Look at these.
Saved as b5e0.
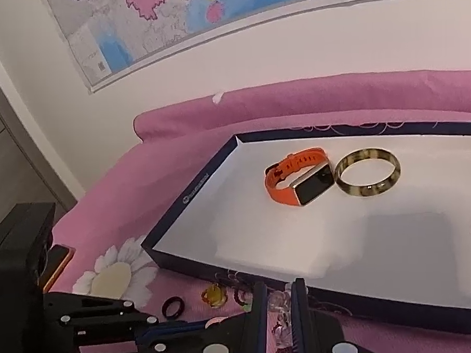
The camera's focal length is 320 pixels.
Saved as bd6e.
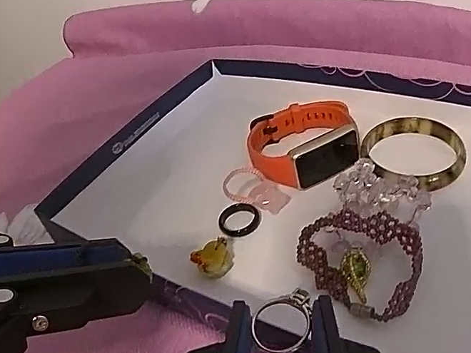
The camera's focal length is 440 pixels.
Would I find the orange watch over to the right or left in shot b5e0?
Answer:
right
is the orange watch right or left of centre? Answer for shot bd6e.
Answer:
right
